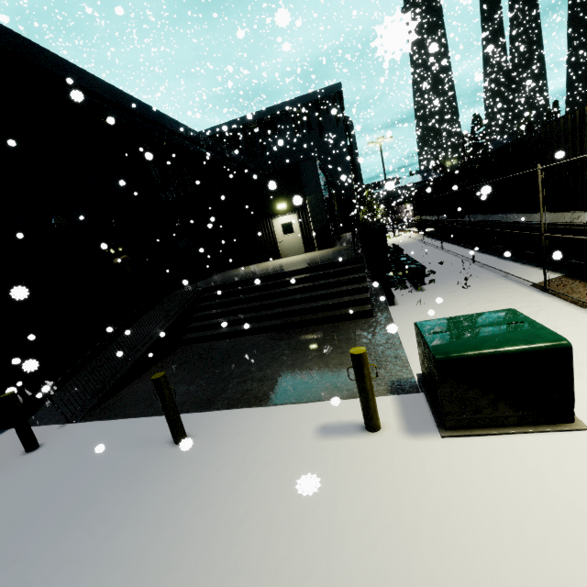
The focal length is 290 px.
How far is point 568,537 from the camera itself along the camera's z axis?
2.31 metres

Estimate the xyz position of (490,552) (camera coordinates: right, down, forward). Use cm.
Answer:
(157, 207, 234)

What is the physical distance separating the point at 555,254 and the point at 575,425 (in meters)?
2.86

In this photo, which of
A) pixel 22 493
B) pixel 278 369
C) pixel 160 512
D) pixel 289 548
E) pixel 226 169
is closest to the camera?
pixel 289 548

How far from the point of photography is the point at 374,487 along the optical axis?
3127 millimetres

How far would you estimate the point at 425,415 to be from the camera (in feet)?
13.1

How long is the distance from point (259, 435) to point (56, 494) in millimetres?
2936

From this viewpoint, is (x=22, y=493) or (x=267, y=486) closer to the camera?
(x=267, y=486)

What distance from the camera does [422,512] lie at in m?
2.77

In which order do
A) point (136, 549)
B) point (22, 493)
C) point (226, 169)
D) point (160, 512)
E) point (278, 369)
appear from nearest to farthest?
1. point (136, 549)
2. point (160, 512)
3. point (22, 493)
4. point (278, 369)
5. point (226, 169)

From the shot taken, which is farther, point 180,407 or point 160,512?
point 180,407

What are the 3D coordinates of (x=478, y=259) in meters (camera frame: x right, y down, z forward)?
(7.96, -1.48, 12.65)

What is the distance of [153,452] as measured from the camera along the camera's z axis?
4.58m

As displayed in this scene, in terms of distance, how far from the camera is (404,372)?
5340 mm

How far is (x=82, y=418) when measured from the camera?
21.1 ft

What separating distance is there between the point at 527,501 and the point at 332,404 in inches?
100

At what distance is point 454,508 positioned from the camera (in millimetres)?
2734

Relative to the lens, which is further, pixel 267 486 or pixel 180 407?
pixel 180 407

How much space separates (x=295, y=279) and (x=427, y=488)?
8335mm

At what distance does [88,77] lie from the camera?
37.7 ft

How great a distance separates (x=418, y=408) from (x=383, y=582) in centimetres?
224

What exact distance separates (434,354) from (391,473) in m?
1.42

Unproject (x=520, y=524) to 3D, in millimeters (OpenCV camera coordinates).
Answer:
(1926, 1957, 2490)
